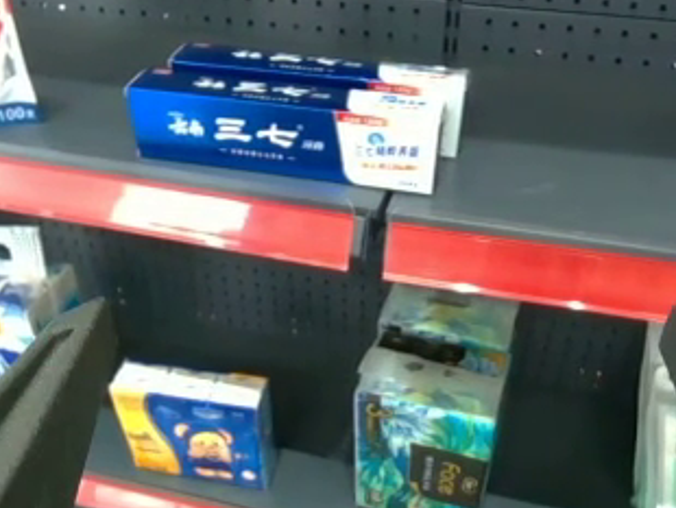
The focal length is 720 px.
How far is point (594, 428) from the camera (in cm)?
89.3
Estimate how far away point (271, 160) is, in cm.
51.9
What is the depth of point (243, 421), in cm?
72.4
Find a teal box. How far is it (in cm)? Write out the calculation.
Location: (424, 402)
Opposite edges: (357, 424), (490, 458)
Apparent span = √((490 - 357)² + (458 - 424)²) = 137 px
Real span ≈ 12.8 cm
Depth = focal length × real span / apparent span = 720 × 12.8 / 137 = 67.3 cm
